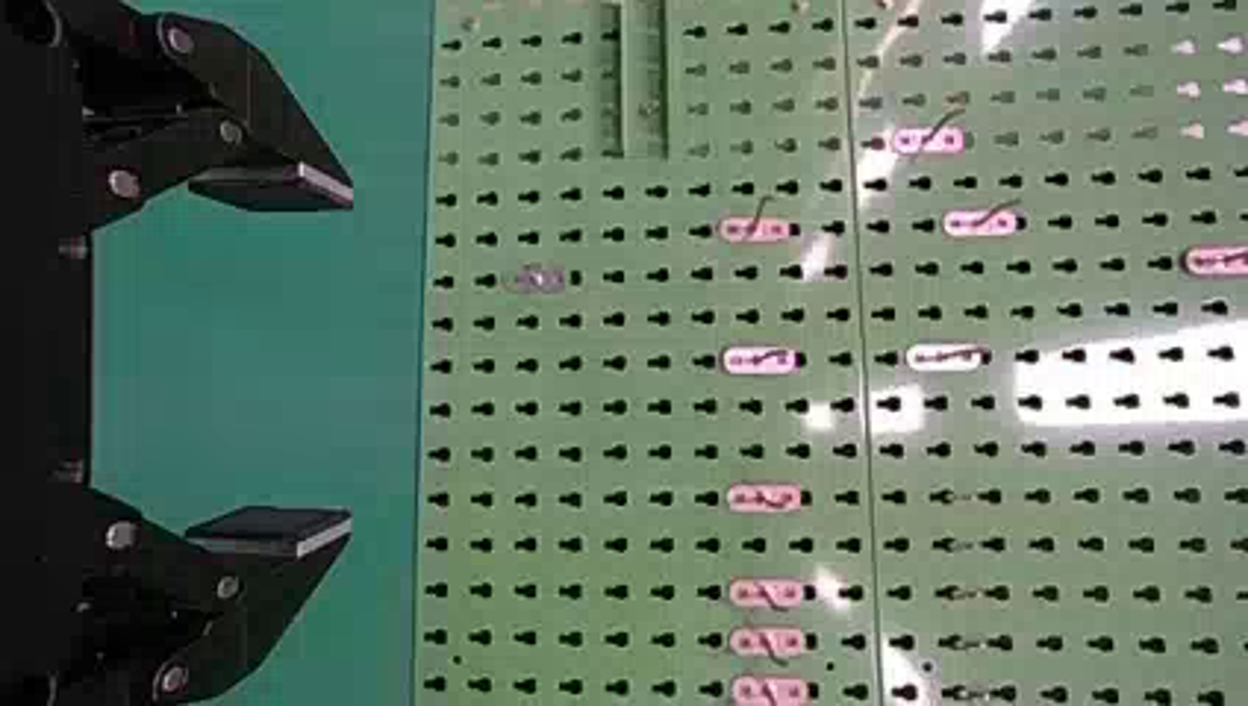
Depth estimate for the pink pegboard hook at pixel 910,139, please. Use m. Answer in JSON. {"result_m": 0.755}
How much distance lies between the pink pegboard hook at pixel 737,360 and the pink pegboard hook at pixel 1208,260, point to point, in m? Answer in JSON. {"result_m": 0.542}
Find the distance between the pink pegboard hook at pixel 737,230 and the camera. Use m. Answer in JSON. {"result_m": 0.758}
